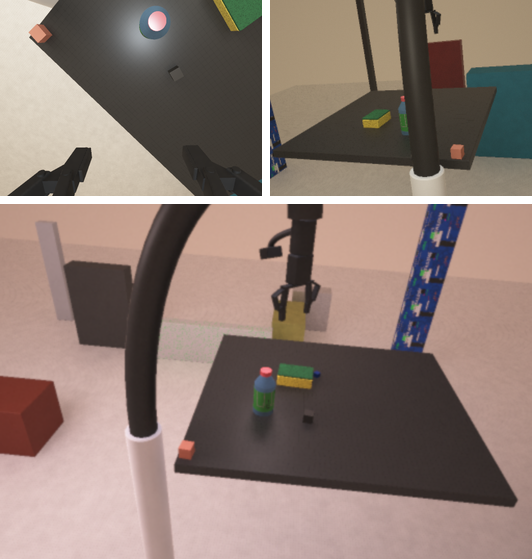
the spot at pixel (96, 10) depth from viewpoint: 394mm
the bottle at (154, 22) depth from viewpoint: 277mm
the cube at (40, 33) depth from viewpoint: 389mm
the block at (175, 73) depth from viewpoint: 412mm
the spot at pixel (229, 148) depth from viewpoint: 514mm
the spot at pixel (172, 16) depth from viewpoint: 392mm
